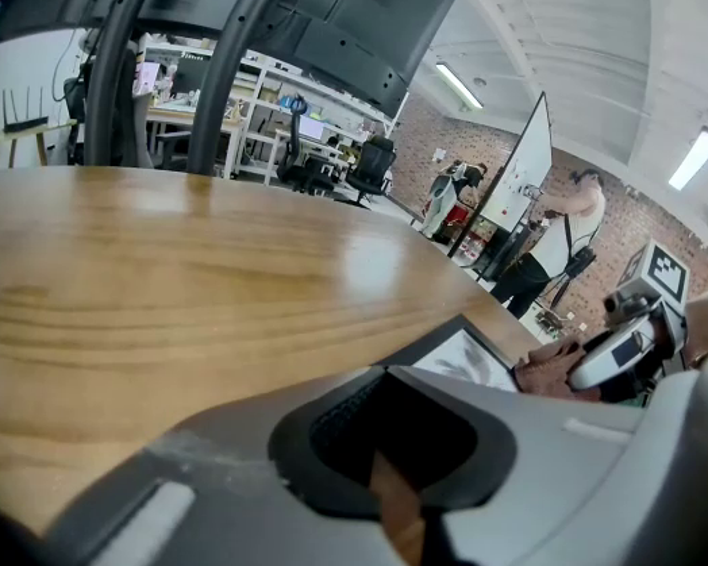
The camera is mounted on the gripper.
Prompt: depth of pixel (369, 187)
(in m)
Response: 2.52 metres

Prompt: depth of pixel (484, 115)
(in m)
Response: 2.37 metres

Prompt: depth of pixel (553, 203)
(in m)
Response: 1.89 metres

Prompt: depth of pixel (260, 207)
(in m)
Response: 0.26 metres

